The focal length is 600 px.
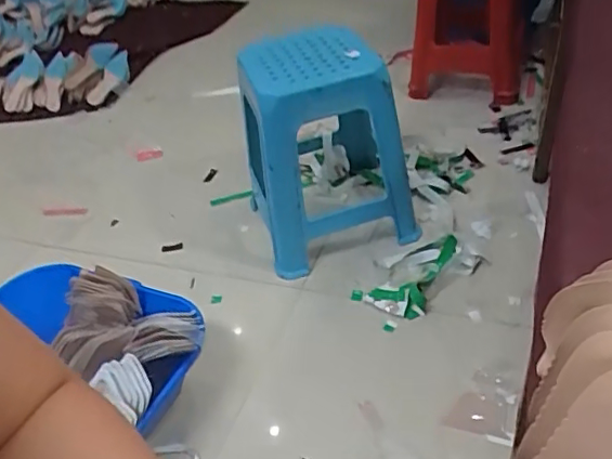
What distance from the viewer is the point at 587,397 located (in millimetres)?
258

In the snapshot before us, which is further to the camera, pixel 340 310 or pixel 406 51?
pixel 406 51

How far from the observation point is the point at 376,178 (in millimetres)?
1649

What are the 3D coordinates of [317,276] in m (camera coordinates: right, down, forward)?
(0.029, 0.113, 1.444)

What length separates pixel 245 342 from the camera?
1353 millimetres

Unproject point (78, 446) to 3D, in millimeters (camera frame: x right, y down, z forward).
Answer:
(-102, 97, 276)

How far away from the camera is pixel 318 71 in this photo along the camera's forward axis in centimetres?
119.5

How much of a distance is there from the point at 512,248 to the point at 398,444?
0.562 meters

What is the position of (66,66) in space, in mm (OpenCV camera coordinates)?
(-858, -585, 2217)

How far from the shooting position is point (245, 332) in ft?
4.559

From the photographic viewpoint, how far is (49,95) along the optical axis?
6.990 ft

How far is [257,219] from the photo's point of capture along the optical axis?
161.7cm

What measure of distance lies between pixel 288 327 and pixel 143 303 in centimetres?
32.5

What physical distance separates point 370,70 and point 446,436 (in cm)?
75.4

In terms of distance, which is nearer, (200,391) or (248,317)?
(200,391)

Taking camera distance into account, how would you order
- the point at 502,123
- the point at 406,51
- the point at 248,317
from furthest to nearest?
1. the point at 406,51
2. the point at 502,123
3. the point at 248,317

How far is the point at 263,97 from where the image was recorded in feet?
3.891

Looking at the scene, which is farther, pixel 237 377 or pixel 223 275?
pixel 223 275

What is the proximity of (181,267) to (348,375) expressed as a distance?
543mm

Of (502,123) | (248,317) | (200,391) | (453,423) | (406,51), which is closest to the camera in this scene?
(453,423)

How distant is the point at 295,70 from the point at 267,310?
0.541m

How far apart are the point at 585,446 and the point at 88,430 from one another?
8.88 inches

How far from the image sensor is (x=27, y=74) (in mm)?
2295
